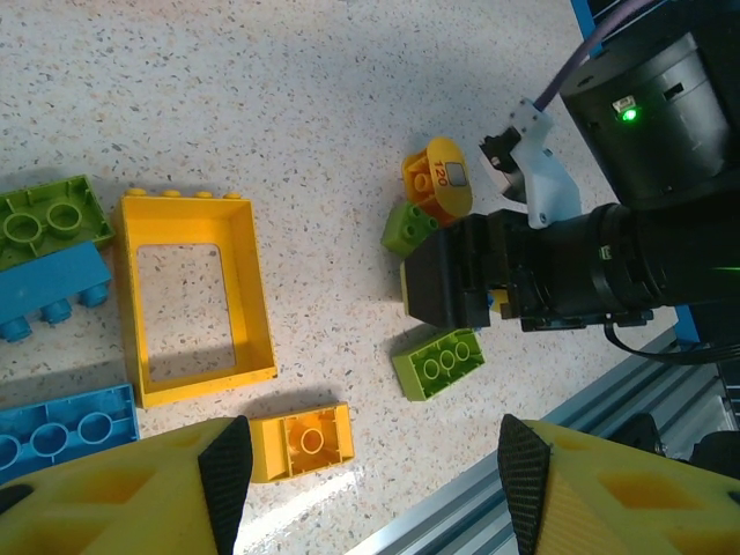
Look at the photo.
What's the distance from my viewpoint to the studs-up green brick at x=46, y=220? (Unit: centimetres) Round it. That's 20cm.
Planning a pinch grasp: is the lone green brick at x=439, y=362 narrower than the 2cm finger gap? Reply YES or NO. NO.
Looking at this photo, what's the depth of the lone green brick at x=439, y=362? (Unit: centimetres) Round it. Its depth is about 31cm.
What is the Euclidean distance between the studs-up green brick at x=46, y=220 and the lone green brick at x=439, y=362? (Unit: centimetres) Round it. I get 23cm.
